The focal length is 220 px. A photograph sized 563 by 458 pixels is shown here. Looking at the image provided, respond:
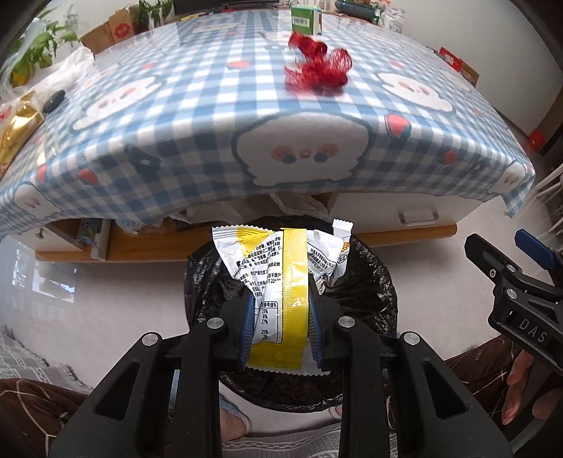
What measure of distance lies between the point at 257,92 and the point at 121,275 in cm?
64.2

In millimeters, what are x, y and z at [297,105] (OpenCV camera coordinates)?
(12, -87, 132)

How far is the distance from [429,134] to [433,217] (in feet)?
0.966

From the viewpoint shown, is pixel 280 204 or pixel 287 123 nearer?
pixel 287 123

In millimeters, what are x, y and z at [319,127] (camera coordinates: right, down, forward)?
(27, -72, 135)

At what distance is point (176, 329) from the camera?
18.67 inches

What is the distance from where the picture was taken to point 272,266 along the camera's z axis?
0.348 ft

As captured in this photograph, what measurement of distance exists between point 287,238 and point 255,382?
252mm

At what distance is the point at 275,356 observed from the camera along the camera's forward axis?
0.320 feet

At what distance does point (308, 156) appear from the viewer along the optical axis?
0.160 meters

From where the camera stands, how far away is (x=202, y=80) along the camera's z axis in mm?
150

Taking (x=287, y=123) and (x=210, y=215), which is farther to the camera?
(x=210, y=215)

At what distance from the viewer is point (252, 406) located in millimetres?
412

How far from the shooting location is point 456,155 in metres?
0.152

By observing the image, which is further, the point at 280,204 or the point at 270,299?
the point at 280,204

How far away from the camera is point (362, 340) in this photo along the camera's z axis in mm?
65

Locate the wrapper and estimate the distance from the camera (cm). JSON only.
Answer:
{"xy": [282, 282], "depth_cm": 10.1}

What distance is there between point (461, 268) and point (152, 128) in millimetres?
899
